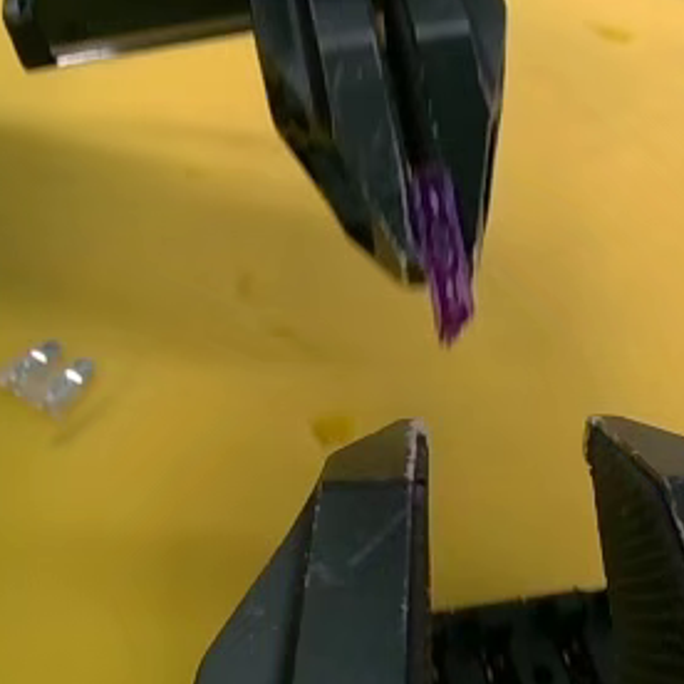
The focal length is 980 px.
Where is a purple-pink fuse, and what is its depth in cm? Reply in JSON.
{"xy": [432, 201], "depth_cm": 12.3}
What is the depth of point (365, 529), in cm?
7.4
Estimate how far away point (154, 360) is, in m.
0.25
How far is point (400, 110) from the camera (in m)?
0.13
